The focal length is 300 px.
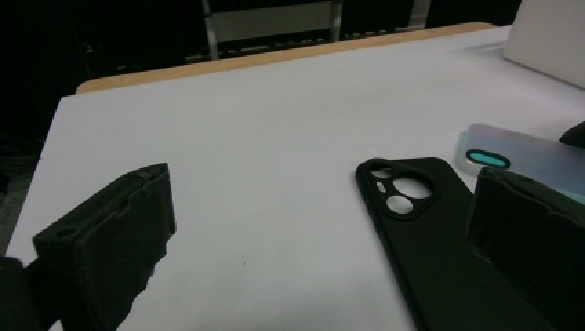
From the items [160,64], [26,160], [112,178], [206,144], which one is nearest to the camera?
[112,178]

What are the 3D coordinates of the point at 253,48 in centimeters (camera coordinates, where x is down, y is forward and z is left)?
(-85.1, 217.3, 28.7)

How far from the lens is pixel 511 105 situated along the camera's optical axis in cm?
33.3

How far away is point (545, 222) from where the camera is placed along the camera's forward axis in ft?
0.220

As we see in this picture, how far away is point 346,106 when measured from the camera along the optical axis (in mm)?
332

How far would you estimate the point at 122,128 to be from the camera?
0.300m

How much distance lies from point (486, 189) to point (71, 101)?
0.416m

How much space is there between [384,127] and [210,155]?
0.557ft

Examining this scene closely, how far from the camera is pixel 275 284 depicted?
17.2cm

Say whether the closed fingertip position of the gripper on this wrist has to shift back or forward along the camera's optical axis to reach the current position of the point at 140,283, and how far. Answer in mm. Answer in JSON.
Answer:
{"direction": "back", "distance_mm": 39}

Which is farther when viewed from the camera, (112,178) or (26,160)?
(26,160)

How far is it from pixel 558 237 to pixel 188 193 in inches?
8.43

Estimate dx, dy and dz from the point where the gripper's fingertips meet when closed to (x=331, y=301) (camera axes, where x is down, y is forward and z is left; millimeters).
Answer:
(67, 50, -12)

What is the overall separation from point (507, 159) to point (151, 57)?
181.3 centimetres

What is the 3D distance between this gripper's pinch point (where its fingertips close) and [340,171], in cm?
13.7

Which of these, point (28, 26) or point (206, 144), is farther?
point (28, 26)

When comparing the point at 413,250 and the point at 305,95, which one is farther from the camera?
the point at 305,95

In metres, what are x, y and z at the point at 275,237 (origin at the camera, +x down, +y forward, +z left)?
(0.047, 0.197, 0.011)

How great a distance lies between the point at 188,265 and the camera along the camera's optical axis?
0.595ft

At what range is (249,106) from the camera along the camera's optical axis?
33.3cm

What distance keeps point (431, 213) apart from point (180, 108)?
0.893 ft

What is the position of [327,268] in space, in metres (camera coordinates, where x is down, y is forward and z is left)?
(0.061, 0.180, -0.021)

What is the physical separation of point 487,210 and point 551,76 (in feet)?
1.441

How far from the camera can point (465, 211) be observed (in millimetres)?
200

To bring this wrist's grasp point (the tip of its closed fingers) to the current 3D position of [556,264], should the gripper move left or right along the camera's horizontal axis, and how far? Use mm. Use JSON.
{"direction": "right", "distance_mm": 48}

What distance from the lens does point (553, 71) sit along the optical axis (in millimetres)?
381

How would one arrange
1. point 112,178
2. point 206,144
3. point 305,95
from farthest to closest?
point 305,95, point 206,144, point 112,178
